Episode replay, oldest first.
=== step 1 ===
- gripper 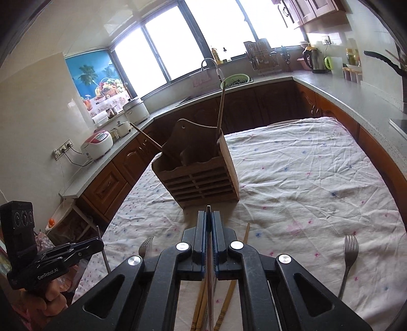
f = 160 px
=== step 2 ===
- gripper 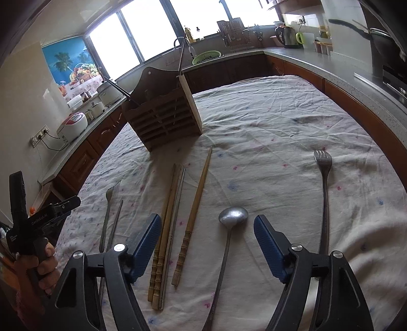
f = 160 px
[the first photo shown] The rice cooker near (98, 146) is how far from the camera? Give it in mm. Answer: 1102 mm.
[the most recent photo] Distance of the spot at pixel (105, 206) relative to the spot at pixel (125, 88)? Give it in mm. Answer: 2251 mm.
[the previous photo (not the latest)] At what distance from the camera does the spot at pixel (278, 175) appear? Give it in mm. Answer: 336 mm.
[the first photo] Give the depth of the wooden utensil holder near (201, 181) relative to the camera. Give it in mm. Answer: 311 mm.
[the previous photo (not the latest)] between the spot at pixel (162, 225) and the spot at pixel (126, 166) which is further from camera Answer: The spot at pixel (126, 166).
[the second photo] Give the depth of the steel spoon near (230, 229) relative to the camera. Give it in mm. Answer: 173 mm.
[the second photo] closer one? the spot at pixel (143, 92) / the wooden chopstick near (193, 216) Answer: The wooden chopstick near (193, 216).
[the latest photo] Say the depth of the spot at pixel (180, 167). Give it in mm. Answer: 282 mm.
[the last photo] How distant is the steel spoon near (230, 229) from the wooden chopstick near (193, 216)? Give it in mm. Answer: 54 mm.
